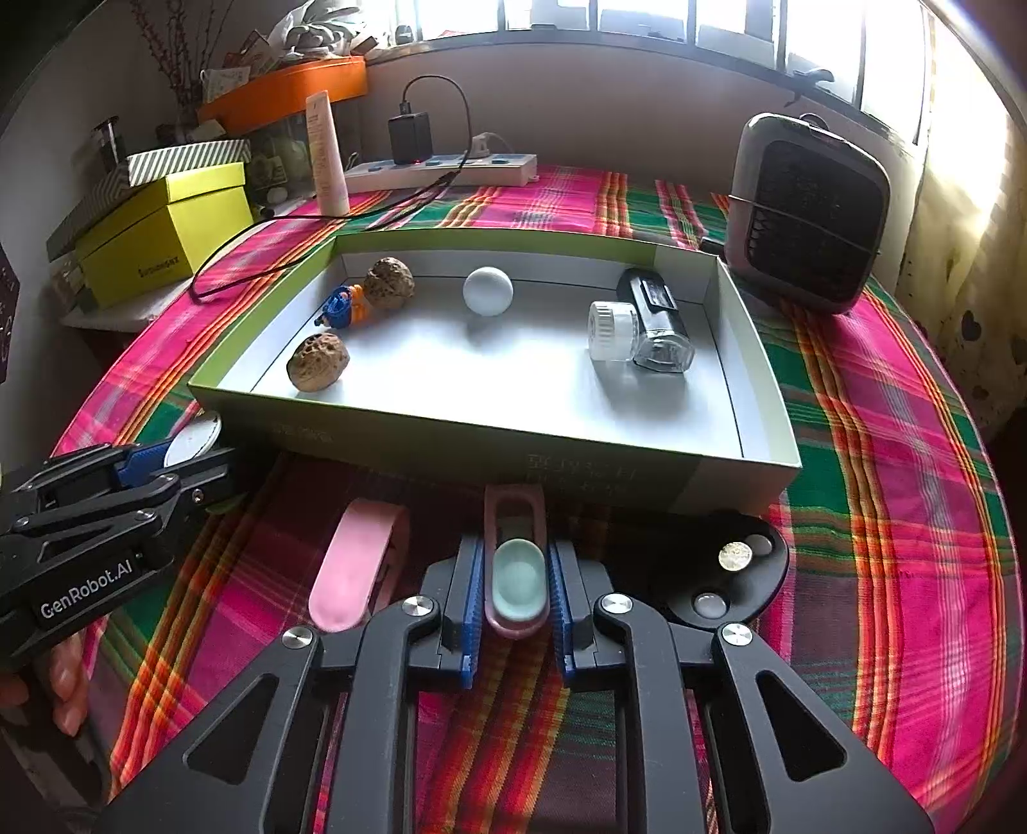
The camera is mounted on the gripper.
the white ball at (486, 288) aperture needed - 2.6 centimeters
more remote of the white tube at (329, 181) and the pink case at (369, 545) - the white tube
